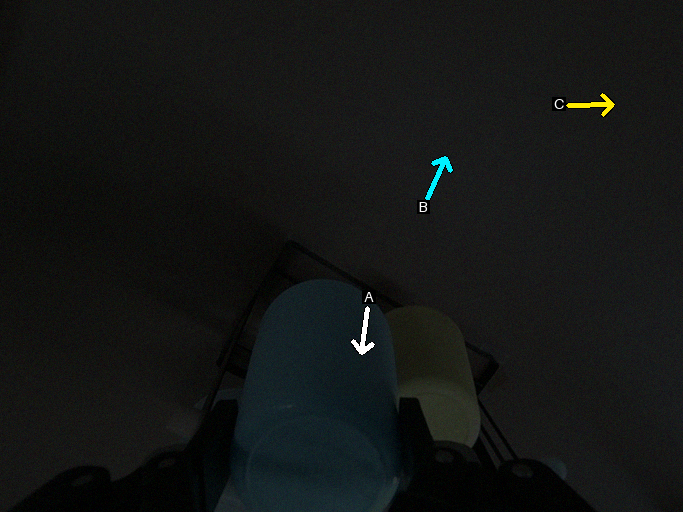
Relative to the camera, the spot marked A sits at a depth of 6.1 inches.
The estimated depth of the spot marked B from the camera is 13.5 inches.
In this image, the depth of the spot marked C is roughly 13.4 inches.
